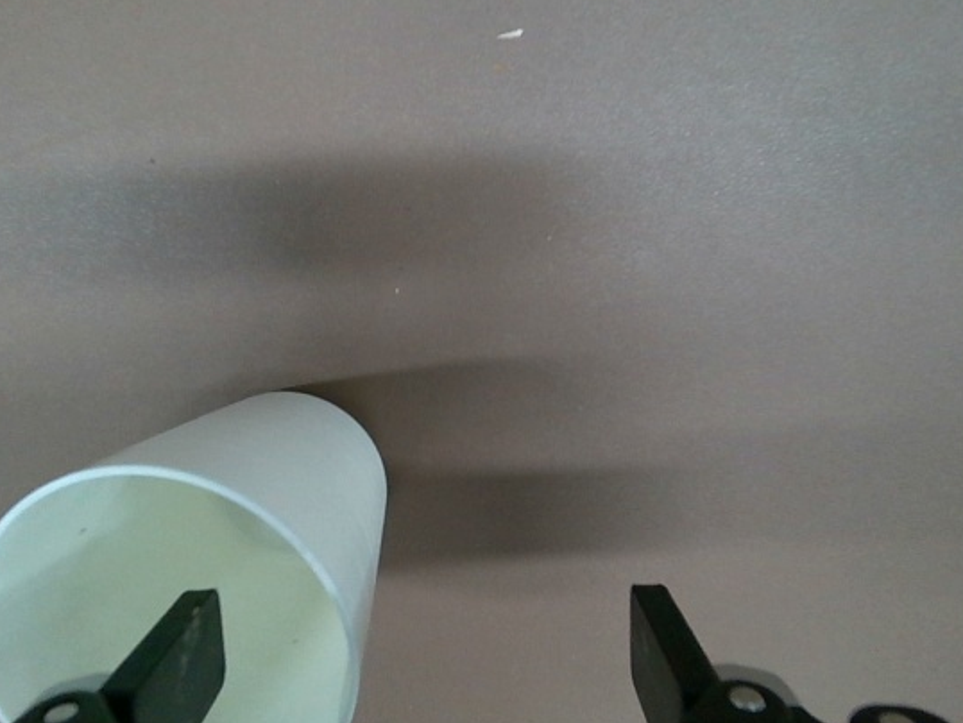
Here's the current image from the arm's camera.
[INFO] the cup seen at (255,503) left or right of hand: Left.
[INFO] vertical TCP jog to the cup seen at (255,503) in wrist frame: Up 4 cm.
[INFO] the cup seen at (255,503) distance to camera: 12 cm.
